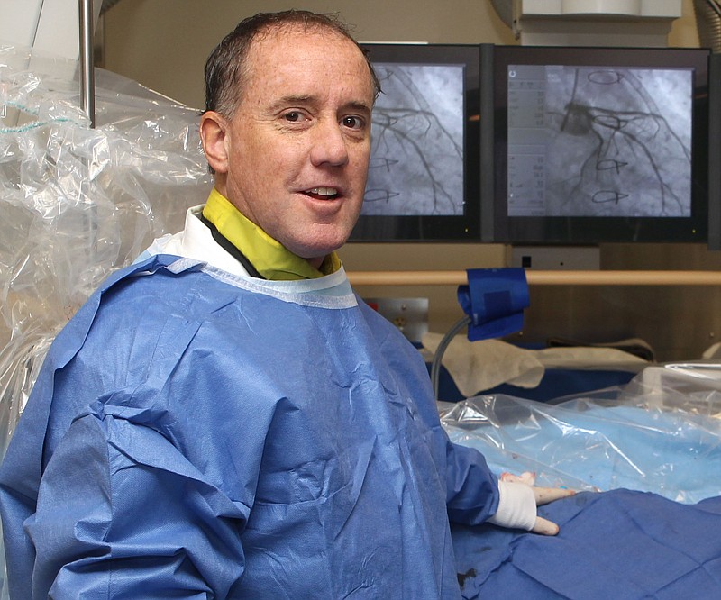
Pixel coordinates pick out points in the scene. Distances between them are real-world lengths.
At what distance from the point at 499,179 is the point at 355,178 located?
1115 millimetres

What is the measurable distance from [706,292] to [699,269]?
0.09 m

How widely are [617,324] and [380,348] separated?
1.67m

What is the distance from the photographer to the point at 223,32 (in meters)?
2.41

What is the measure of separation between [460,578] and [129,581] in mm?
495

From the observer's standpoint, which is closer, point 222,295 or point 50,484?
point 50,484

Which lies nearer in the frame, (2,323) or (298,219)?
(298,219)

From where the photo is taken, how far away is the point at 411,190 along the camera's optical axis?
196cm

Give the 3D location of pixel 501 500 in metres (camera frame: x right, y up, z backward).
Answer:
(0.19, -0.27, -1.13)

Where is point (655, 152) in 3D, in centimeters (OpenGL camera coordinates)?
(70, 35, -200)

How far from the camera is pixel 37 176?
1088 mm

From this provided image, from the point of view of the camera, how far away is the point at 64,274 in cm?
108

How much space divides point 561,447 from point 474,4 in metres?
1.49

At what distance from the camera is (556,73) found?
1.99 meters

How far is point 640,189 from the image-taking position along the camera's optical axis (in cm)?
199

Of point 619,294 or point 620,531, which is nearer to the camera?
point 620,531

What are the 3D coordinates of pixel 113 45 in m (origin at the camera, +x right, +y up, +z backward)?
(-0.70, 0.72, -2.39)

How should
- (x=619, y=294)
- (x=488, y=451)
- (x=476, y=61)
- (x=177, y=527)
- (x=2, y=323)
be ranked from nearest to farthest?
(x=177, y=527)
(x=2, y=323)
(x=488, y=451)
(x=476, y=61)
(x=619, y=294)

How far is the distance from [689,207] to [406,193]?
2.20 feet

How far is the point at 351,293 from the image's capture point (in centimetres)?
99

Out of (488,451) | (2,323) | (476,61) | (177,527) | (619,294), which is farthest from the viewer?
(619,294)

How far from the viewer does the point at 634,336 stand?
8.36 ft

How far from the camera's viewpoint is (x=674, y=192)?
78.3 inches
